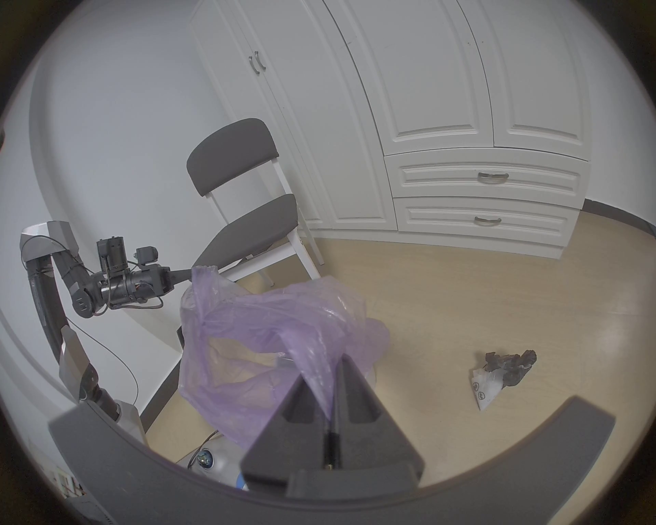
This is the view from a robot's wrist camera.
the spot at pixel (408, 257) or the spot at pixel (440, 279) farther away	spot at pixel (408, 257)
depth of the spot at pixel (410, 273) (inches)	28.5
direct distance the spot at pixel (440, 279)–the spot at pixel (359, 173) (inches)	22.2
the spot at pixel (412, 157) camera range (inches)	21.8
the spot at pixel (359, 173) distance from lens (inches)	28.4
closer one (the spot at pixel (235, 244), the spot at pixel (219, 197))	spot at pixel (235, 244)
